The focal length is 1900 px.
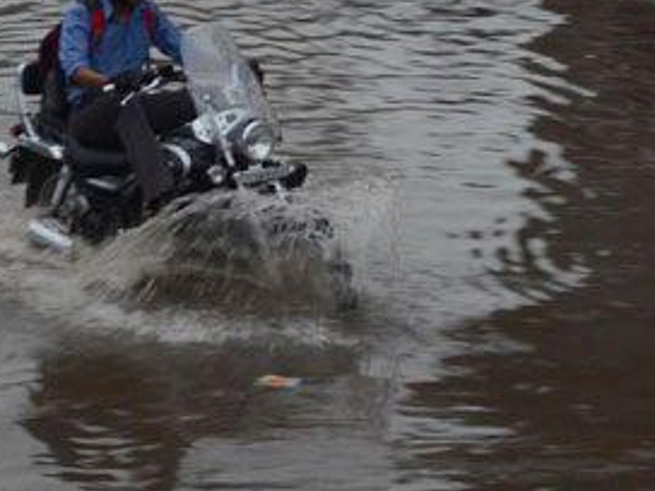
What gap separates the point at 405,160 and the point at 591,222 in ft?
5.13

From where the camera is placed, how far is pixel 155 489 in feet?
20.8

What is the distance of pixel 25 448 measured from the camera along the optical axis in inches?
265

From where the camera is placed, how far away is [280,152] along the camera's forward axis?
10883 millimetres

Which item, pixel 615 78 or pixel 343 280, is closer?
pixel 343 280

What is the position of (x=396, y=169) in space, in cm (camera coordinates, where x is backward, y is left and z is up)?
(-1054, -38, 42)

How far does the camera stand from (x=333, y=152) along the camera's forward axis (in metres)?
10.9

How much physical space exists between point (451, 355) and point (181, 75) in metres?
2.29

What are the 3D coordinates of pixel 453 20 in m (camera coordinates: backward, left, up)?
(-14.93, -0.99, 1.76)

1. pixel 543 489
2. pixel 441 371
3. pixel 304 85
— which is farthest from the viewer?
pixel 304 85

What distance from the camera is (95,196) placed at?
894 cm

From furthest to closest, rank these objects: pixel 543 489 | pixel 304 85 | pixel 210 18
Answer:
pixel 210 18 > pixel 304 85 > pixel 543 489

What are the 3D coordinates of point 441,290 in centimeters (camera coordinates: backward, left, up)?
(-852, -51, -20)

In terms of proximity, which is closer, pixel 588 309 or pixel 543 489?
pixel 543 489

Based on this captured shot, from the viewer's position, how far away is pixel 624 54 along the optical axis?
13.5 m

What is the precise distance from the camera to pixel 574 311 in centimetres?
816

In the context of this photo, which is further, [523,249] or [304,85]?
[304,85]

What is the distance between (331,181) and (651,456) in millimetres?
3891

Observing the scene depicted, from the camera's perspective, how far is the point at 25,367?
25.1 feet

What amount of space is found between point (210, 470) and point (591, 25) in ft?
29.1

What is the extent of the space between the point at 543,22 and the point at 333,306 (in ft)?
23.6

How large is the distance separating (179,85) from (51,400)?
89.6 inches

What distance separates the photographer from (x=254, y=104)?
28.2ft
